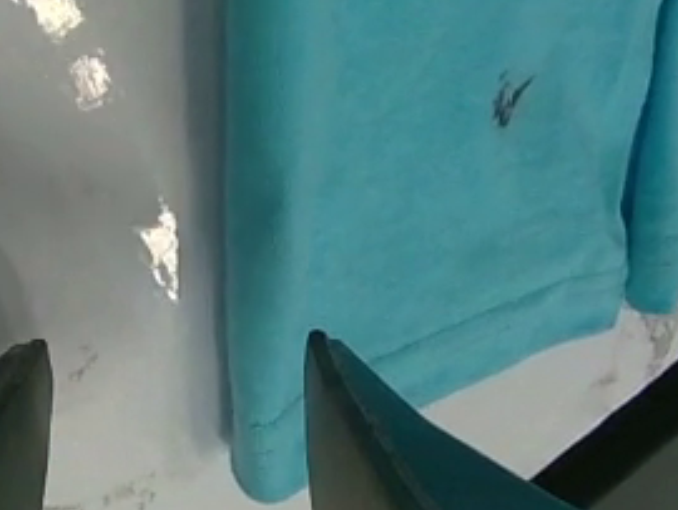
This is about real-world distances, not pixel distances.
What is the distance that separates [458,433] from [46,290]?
127 mm

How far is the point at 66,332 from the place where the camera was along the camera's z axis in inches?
6.06

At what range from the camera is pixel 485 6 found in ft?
0.55

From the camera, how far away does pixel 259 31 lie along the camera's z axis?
0.14m

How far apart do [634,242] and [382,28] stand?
0.11 meters

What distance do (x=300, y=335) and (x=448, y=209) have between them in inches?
1.50

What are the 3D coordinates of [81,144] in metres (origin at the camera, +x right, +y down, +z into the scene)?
(-0.037, -0.016, 0.138)

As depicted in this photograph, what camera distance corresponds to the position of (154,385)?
0.566ft

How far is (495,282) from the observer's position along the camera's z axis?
21.3cm

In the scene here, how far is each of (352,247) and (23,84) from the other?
0.07m

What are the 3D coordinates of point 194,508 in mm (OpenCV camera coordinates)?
(-29, 51, 198)

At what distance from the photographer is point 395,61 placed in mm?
162

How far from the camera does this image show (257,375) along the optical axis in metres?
0.17

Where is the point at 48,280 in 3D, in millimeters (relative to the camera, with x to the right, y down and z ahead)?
(-44, 4, 146)

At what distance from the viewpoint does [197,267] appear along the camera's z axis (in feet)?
0.54

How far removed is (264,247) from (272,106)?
0.085 ft

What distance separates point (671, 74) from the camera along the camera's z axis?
21.1 centimetres

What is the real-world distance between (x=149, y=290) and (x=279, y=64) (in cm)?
4.5
